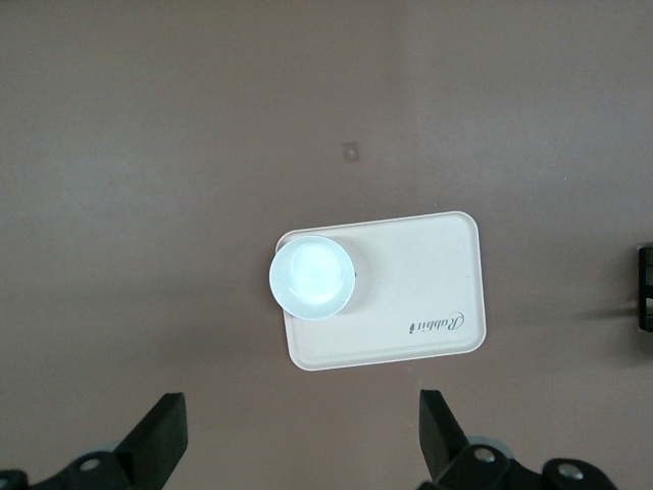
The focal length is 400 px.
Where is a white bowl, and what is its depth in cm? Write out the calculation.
Position in the image: (311, 270)
Endpoints: (269, 277), (354, 277)
Span in the image = 354 − 269 = 85 px
Actual span ≈ 12.0 cm
Distance from the camera = focal length × actual span / span in the image = 400 × 12.0 / 85 = 56.5 cm
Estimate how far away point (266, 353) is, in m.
0.62
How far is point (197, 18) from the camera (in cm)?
57.1
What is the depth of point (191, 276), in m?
0.61
